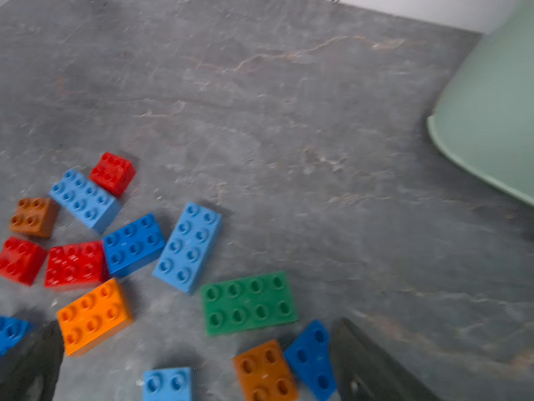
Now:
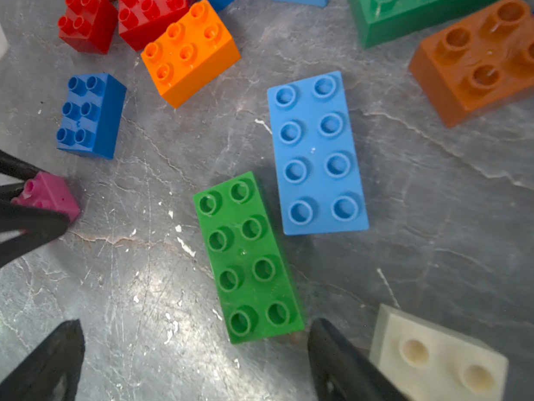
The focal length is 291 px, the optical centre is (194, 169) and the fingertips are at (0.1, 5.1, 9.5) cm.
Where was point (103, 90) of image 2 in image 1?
[19, 338]
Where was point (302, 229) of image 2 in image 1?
out of view
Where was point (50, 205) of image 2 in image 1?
out of view
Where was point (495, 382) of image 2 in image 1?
out of view
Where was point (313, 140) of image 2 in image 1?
out of view
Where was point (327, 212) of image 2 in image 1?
out of view
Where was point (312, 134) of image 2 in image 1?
out of view
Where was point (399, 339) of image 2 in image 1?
out of view
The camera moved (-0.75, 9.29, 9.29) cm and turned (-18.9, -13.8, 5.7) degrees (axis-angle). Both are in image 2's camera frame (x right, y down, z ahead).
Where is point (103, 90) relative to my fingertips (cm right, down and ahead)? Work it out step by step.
Same point in image 1: (19, 338)
Lens distortion: small, but non-square pixels can throw off triangulation
Estimated depth ≈ 18.2 cm
Right of the camera ≈ -5.7 cm
Down from the camera ≈ -4.6 cm
Offset = (right, down, depth) - fingertips = (-5.7, -4.6, 18.2) - (0.1, 5.1, 9.5) = (-5.8, -9.7, 8.7) cm
If I closed now, would that point be between the fingertips? no
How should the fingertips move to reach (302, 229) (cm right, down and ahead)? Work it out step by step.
Same point in image 1: out of view, so can't triangulate
Estimated depth ≈ 12.1 cm
Right of the camera ≈ 4.5 cm
Down from the camera ≈ 2.3 cm
Offset = (right, down, depth) - fingertips = (4.5, 2.3, 12.1) - (0.1, 5.1, 9.5) = (4.4, -2.8, 2.6) cm
If I closed now, would that point be between the fingertips? no
